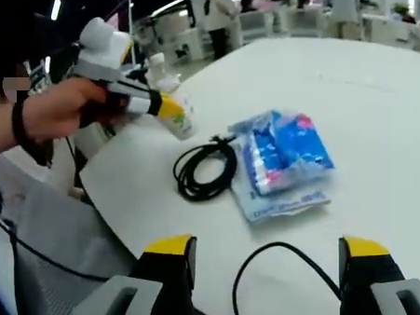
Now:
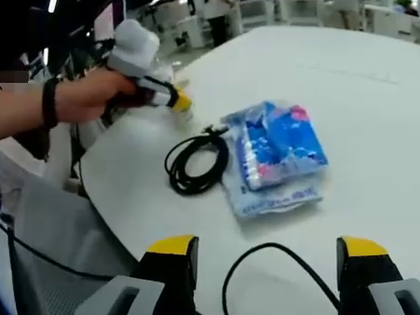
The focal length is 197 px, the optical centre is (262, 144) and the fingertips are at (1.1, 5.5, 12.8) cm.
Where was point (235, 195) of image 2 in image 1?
[244, 200]
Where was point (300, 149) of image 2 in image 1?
[307, 155]
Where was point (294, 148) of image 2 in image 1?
[301, 154]
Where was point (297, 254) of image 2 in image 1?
[305, 254]
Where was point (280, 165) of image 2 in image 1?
[288, 170]
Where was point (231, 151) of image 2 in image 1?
[239, 158]
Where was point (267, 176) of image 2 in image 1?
[276, 182]
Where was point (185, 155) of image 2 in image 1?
[193, 162]
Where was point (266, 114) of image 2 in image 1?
[273, 122]
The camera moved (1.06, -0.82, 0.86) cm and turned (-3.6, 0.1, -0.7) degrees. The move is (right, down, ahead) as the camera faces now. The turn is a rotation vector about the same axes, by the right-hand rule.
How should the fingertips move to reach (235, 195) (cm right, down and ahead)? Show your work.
In image 1: (244, 200)
Lens distortion: small
With the camera's turn undone = (244, 200) rotated by (3.6, -0.1, 0.7) degrees = (243, 187)
Parallax in x = 243 − 235 = 8 px, too small to triangulate
Estimated depth ≈ 24.6 cm
Right of the camera ≈ -3.5 cm
Down from the camera ≈ 6.5 cm
Offset = (right, down, depth) − fingertips = (-3.5, 6.5, 24.6) − (1.1, 5.5, 12.8) = (-4.6, 1.0, 11.8) cm
Would closing now pinch that exact spot? no
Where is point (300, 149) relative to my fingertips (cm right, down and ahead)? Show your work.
In image 1: (307, 155)
Lens distortion: small
With the camera's turn undone = (307, 155) rotated by (3.6, -0.1, 0.7) degrees = (307, 143)
Parallax in x = 307 − 300 = 7 px, too small to triangulate
Estimated depth ≈ 26.5 cm
Right of the camera = (x − centre x) × depth / focal length = (300 − 262) × 26.5 / 197 = 5.1 cm
Down from the camera = (y − centre y) × depth / focal length = (149 − 144) × 26.5 / 197 = 0.7 cm
Offset = (right, down, depth) − fingertips = (5.1, 0.7, 26.5) − (1.1, 5.5, 12.8) = (4.0, -4.8, 13.7) cm
Would closing now pinch that exact spot? no
